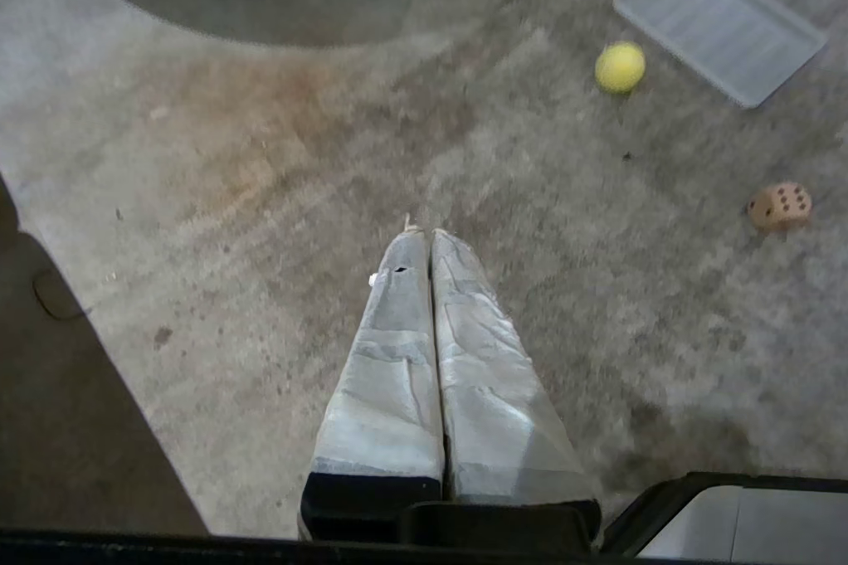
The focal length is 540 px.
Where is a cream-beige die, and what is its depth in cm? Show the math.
Position in the image: (778, 207)
Opposite edges: (769, 186), (788, 227)
Apparent span = √((788 − 769)² + (227 − 186)²) = 45 px
Actual span ≈ 5.7 cm
Depth = focal length × actual span / apparent span = 540 × 5.7 / 45 = 68.4 cm
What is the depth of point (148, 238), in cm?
72.9
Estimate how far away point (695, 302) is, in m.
0.677
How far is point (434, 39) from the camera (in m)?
0.821
